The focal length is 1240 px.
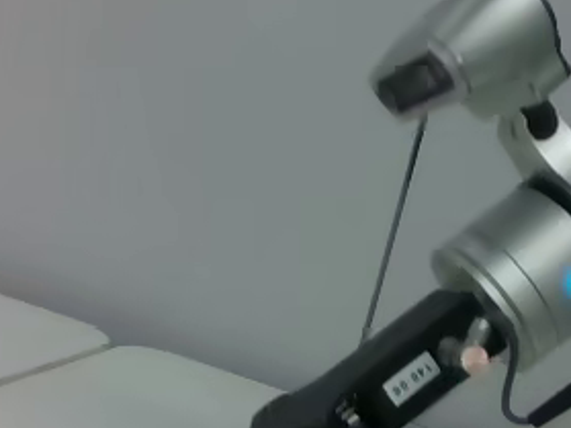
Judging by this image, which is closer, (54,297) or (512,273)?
(512,273)

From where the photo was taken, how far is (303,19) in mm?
827

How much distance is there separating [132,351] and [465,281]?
15.98 inches

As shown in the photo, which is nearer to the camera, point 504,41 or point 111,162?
point 504,41

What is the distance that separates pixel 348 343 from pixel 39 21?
30.9 centimetres

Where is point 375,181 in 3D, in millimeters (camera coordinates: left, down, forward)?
(-59, -22, 823)

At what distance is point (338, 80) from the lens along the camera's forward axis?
0.824m

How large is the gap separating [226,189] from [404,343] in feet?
1.337

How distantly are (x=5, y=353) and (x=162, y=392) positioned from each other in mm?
99

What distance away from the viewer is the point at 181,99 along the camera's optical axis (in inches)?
33.66

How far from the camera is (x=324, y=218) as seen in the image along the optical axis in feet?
2.737

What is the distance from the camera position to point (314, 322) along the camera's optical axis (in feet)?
2.763

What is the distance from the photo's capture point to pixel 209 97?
849 mm

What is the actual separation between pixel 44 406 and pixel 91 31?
294 millimetres

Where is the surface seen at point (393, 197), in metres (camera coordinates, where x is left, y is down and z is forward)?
(-0.071, -0.011, 0.820)

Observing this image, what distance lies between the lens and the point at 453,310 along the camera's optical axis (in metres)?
0.466

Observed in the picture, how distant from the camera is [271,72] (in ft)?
2.744

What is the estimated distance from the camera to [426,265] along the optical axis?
2.677 ft

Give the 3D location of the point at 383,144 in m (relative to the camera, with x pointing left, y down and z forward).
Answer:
(-0.064, -0.045, 0.819)

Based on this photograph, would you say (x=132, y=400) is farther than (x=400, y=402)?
Yes

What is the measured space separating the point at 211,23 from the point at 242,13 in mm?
22
